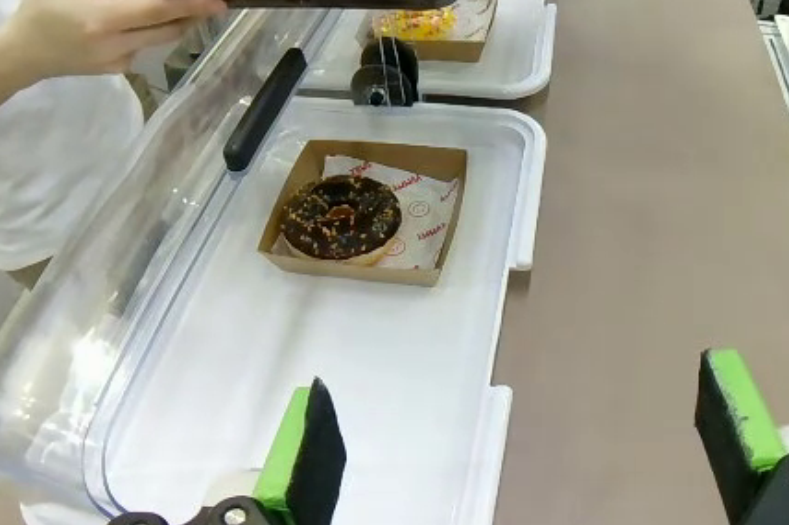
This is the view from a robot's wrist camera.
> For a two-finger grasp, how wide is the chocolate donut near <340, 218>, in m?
It's about 0.096 metres across.
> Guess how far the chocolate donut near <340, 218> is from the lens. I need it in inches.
The camera is 20.1 inches from the chocolate donut near <340, 218>.
